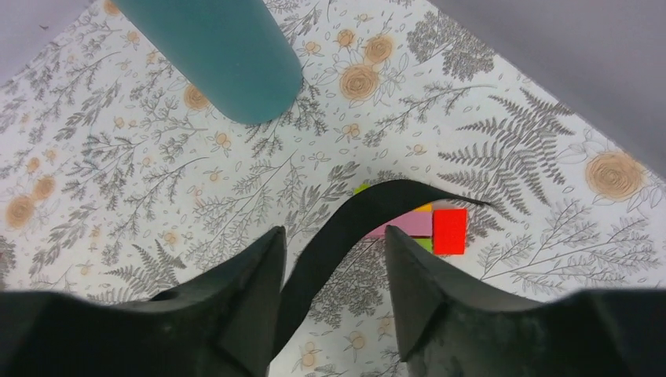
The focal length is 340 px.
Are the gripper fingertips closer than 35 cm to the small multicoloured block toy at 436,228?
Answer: yes
